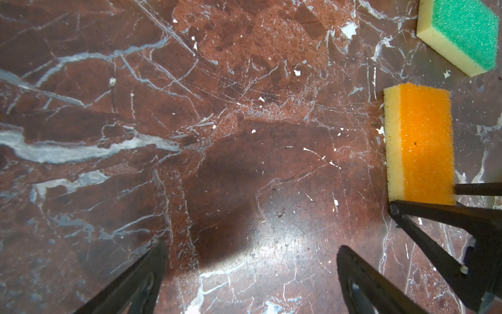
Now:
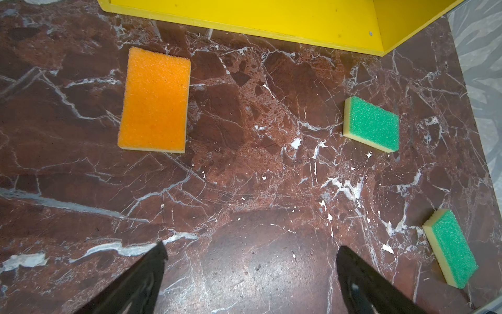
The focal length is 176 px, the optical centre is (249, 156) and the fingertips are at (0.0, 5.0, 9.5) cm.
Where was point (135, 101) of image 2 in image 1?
out of view
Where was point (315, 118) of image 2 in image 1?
[380, 0]
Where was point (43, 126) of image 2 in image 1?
out of view
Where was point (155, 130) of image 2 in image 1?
out of view
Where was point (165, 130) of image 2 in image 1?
out of view
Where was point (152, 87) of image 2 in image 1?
out of view
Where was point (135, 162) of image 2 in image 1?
out of view
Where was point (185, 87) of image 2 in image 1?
out of view
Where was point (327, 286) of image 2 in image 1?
[380, 252]
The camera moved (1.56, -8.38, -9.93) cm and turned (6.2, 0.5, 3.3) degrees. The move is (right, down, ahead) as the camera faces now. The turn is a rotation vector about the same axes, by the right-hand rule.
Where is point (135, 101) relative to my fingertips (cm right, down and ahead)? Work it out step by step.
In image 1: out of view, so can't triangulate
Depth ≈ 20.5 cm
Right of the camera ≈ -13.3 cm
Down from the camera ≈ -6.0 cm
Offset = (right, down, depth) − fingertips = (-13.3, -6.0, 20.5) − (0.0, 5.0, 9.5) = (-13.3, -11.0, 11.0) cm
If I closed now, would that point be between the fingertips? no
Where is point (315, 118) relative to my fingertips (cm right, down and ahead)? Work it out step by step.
In image 1: (380, 0)
Lens distortion: small
Without the rotation = (380, 0) rotated by (-6.2, -0.5, -3.3) degrees = (359, 26)
Parallax in y = 26 − 118 = -92 px
Pixels from centre = 26 − 156 = -130 px
Depth = (focal length × move down − pixels from centre × move ahead) / parallax = (176 × (-8.38) − (-130) × (-9.93)) / (-92) = (-1474.88 − 1290.9) / (-92) = -2765.78 / (-92) = 30.1 cm
Right of the camera ≈ 11.3 cm
Down from the camera ≈ -6.0 cm
Offset = (right, down, depth) − fingertips = (11.3, -6.0, 30.1) − (0.0, 5.0, 9.5) = (11.3, -11.0, 20.6) cm
If I closed now, would that point be between the fingertips? no
